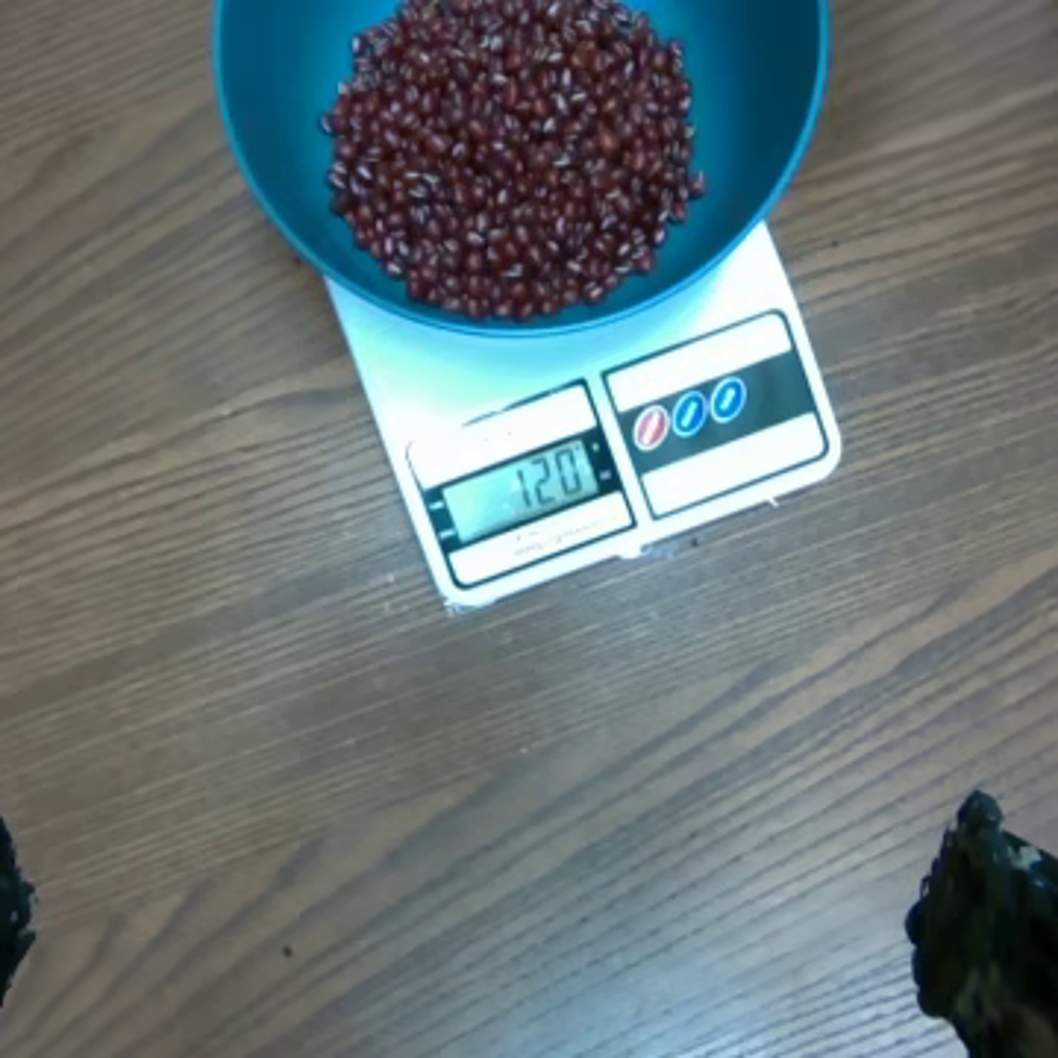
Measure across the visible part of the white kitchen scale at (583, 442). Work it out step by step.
Actual size ≈ 15.2 cm
Edges: (388, 450), (798, 313)
Size in the image = √((798 − 388)² + (450 − 313)²) = 432 px
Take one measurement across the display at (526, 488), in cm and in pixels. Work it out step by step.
Actual size ≈ 5.1 cm
Edges: (454, 515), (590, 465)
Size in the image = √((590 − 454)² + (515 − 465)²) = 145 px
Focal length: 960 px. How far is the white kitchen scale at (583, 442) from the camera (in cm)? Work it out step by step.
Distance from the camera = focal length × actual size / size in the image = 960 × 15.2 / 432 = 33.8 cm
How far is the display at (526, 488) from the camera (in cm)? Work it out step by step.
Distance from the camera = focal length × actual size / size in the image = 960 × 5.1 / 145 = 33.8 cm
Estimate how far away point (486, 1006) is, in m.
0.35
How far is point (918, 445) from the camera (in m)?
0.35
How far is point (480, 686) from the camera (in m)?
0.35
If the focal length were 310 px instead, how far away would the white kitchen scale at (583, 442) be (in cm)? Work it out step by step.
Distance from the camera = focal length × actual size / size in the image = 310 × 15.2 / 432 = 10.9 cm
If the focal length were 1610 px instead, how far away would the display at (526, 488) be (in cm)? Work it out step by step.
Distance from the camera = focal length × actual size / size in the image = 1610 × 5.1 / 145 = 56.6 cm
